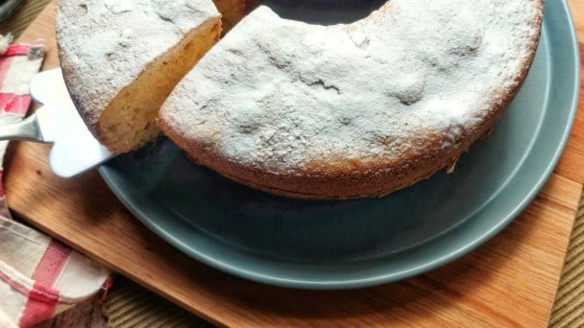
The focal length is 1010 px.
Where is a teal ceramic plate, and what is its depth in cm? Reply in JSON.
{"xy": [364, 222], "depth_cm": 54.9}
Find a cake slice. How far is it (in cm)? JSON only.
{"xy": [131, 49], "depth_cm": 53.5}
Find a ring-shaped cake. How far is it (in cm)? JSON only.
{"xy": [359, 65], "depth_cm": 52.6}
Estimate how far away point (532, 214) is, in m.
0.557
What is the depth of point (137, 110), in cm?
55.3
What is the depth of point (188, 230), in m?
0.546
